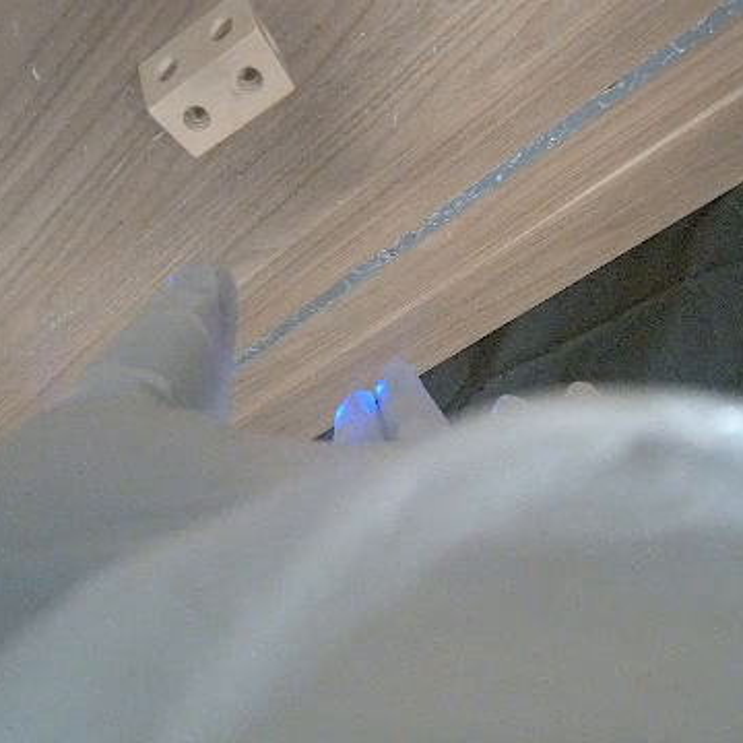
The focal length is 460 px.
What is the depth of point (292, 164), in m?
0.29
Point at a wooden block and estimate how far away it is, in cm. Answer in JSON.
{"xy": [217, 81], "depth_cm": 20.3}
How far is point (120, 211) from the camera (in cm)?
27.2
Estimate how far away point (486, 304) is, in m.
0.55
